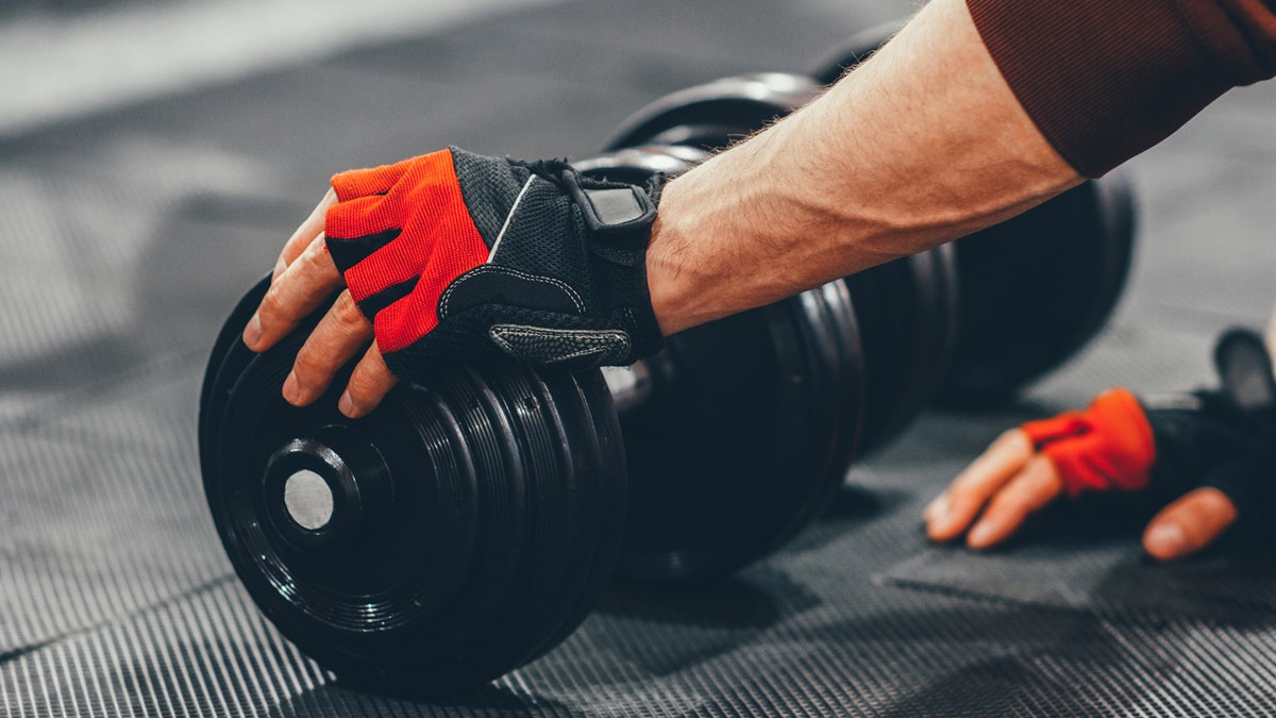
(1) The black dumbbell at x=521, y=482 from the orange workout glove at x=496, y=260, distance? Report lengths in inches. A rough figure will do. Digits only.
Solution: 4
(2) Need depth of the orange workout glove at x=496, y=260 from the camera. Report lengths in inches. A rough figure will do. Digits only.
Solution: 36
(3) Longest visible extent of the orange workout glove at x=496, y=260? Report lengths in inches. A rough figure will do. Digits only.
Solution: 6
